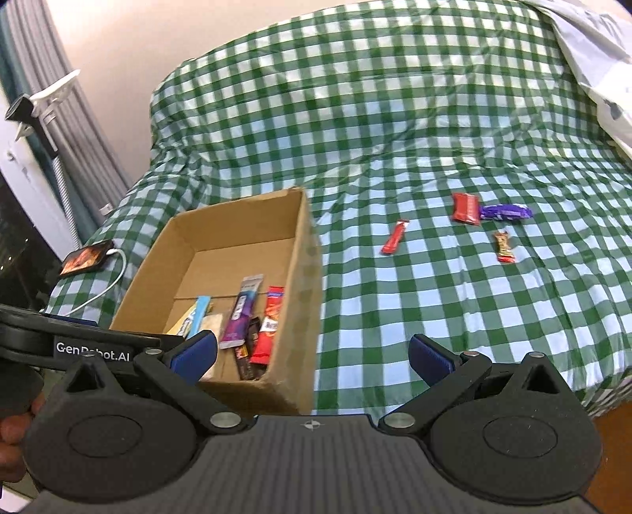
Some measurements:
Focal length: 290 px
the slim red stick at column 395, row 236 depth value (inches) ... 20.4
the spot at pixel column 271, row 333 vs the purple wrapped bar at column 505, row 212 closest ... spot at pixel column 271, row 333
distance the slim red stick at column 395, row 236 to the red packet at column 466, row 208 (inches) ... 6.3
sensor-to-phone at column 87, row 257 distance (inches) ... 18.2
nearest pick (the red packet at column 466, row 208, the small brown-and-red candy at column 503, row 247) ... small brown-and-red candy
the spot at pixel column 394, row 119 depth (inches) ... 25.5
